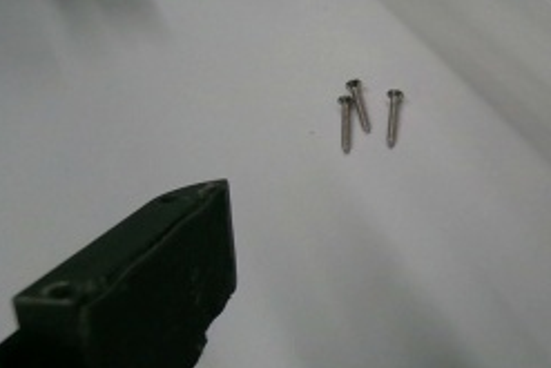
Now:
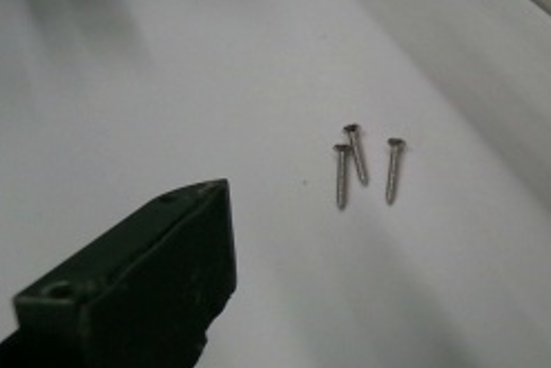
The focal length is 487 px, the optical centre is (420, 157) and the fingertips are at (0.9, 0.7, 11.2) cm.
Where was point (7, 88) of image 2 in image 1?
[33, 60]
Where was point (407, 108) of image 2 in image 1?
[403, 64]
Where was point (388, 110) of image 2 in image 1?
[387, 67]
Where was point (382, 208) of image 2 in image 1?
[384, 151]
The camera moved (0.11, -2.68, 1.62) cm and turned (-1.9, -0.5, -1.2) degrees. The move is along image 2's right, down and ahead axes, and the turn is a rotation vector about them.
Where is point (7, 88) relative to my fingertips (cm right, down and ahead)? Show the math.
Match in image 1: (33, 60)
Lens distortion: small
Without the rotation = (33, 60) rotated by (1.9, 0.5, 1.2) degrees = (39, 36)
Shift in y = 36 − 88 = -52 px
Pixels from centre = 36 − 157 = -121 px
Depth = (focal length × move down − pixels from centre × move ahead) ÷ shift = (487 × (-2.68) − (-121) × 1.62) ÷ (-52) = (-1305.16 − (-196.02)) ÷ (-52) = -1109.14 ÷ (-52) = 21.3 cm
Right of the camera ≈ -18.3 cm
Down from the camera ≈ -3.1 cm
From the fingertips = (right, down, depth) − fingertips = (-18.3, -3.1, 21.3) − (0.9, 0.7, 11.2) = (-19.2, -3.8, 10.1) cm
Between the fingers? no
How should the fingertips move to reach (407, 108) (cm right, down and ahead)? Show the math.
Match in image 1: (403, 64)
Lens distortion: small
Without the rotation = (403, 64) rotated by (1.9, 0.5, 1.2) degrees = (409, 47)
Shift in y = 47 − 108 = -61 px
Pixels from centre = 47 − 157 = -110 px
Depth = (focal length × move down − pixels from centre × move ahead) ÷ shift = (487 × (-2.68) − (-110) × 1.62) ÷ (-61) = (-1305.16 − (-178.2)) ÷ (-61) = -1126.96 ÷ (-61) = 18.5 cm
Right of the camera = (x − centre x) × depth ÷ focal length = (407 − 420) × 18.5 ÷ 487 = -0.5 cm
Down from the camera = (y − centre y) × depth ÷ focal length = (108 − 157) × 18.5 ÷ 487 = -1.9 cm
From the fingertips = (right, down, depth) − fingertips = (-0.5, -1.9, 18.5) − (0.9, 0.7, 11.2) = (-1.4, -2.6, 7.3) cm
Between the fingers? no
